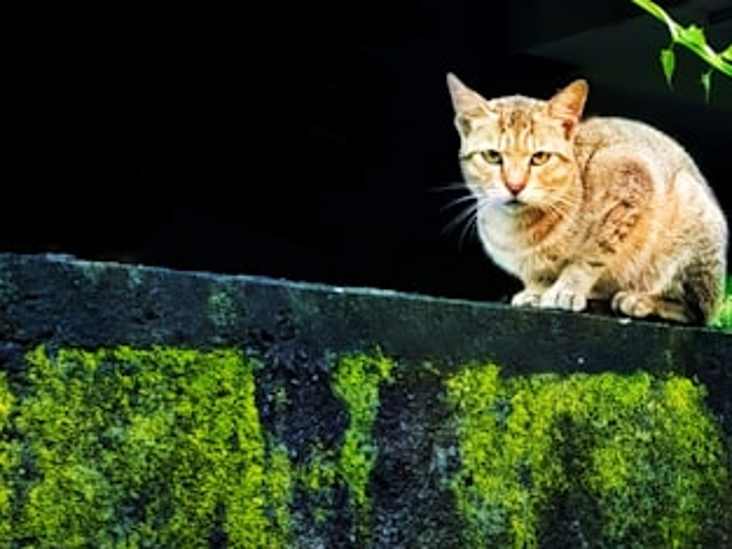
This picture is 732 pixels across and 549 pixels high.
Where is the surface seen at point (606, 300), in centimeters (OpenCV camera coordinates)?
(39, 4, 343)

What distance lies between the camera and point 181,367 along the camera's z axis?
2.12m

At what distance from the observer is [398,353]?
2.35m

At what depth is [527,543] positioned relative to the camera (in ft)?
8.12

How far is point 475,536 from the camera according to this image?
7.91ft

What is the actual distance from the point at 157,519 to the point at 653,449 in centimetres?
84

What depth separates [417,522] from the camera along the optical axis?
2.34m

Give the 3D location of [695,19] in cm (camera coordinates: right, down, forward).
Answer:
(97, -75, 620)

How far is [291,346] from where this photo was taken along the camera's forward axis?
2231 millimetres

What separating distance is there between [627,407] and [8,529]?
96cm

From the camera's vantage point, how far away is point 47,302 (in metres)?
2.01

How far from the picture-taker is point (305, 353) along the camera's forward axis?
225 centimetres

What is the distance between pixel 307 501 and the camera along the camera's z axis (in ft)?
7.30

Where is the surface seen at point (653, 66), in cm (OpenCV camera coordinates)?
(85, -62, 628)
